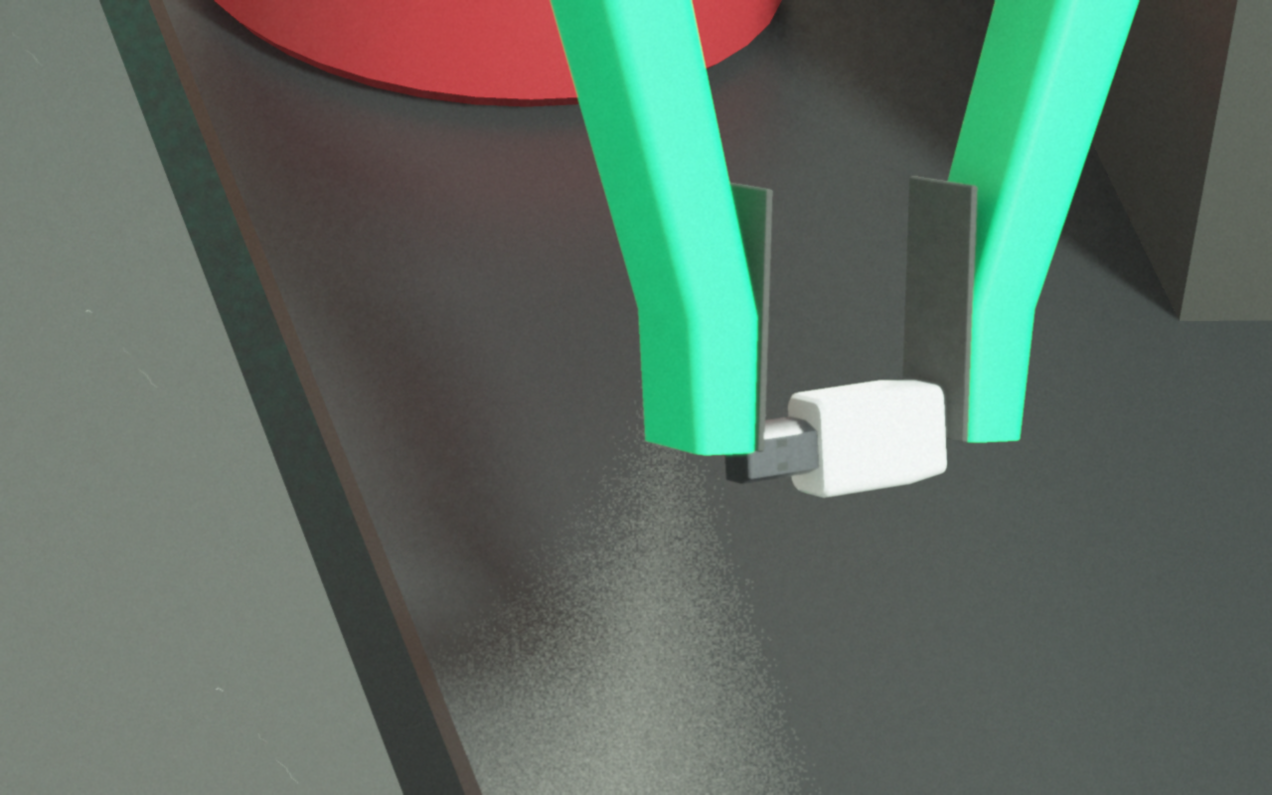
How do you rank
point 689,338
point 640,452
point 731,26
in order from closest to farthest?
point 689,338 → point 640,452 → point 731,26

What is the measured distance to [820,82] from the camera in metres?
1.034

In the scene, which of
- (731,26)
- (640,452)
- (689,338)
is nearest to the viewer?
(689,338)

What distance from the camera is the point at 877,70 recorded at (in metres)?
1.041

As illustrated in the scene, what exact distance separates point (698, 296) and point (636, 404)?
0.604 ft

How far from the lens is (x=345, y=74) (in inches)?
39.90

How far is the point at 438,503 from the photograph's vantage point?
2.930ft

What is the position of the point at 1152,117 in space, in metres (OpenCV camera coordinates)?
(0.098, -0.053, 0.985)

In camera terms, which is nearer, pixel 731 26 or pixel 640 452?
pixel 640 452

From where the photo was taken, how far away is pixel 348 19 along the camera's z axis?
1005mm

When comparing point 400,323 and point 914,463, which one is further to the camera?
point 400,323

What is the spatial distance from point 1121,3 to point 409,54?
260mm

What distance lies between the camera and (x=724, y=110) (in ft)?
3.349

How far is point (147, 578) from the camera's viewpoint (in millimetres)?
2065

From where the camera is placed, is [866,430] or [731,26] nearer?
[866,430]

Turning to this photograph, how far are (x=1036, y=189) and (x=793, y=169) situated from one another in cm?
23.7

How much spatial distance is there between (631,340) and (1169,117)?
114mm

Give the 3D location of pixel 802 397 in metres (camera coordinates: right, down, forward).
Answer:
(0.025, 0.000, 0.765)

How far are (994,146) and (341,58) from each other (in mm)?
264

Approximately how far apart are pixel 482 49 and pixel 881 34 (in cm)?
9.6

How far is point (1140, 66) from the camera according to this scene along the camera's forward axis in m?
0.992

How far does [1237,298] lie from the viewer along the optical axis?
0.969 metres

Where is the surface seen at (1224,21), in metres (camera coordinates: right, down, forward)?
(0.107, -0.068, 0.941)
